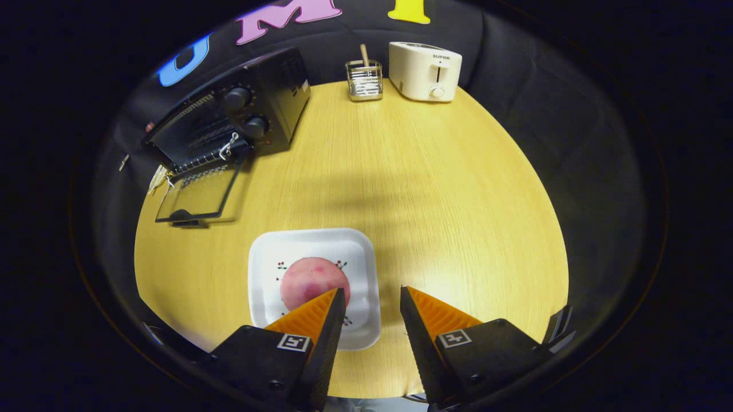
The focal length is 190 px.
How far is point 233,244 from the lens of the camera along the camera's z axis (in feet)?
0.701

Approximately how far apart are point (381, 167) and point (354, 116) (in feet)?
0.521

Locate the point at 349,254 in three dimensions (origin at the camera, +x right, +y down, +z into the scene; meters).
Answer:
(-0.025, 0.053, 0.204)

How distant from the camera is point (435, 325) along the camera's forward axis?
8.4 cm

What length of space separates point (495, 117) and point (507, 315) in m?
0.881

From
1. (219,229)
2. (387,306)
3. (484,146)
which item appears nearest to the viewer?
(387,306)

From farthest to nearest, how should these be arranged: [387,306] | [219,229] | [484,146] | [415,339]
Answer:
[484,146]
[219,229]
[387,306]
[415,339]

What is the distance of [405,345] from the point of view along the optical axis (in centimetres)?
15.7

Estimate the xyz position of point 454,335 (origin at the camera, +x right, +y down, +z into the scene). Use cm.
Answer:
(4.0, 6.8, 6.6)

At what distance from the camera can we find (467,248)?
0.201 m

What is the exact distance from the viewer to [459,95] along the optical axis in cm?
34.9

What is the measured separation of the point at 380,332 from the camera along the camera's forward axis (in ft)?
0.522

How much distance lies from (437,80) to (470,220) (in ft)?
1.055

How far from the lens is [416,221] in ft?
0.714

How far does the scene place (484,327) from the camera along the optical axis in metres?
0.066

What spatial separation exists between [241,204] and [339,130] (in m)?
0.215

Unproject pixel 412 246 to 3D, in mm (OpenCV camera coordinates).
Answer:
(46, 43, 205)

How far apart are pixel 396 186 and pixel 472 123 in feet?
0.799

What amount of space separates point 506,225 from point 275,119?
371 millimetres

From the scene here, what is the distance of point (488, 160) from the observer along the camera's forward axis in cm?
25.4

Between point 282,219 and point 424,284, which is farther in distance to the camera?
point 282,219

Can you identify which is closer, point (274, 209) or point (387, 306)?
point (387, 306)

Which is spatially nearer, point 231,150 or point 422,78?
point 231,150
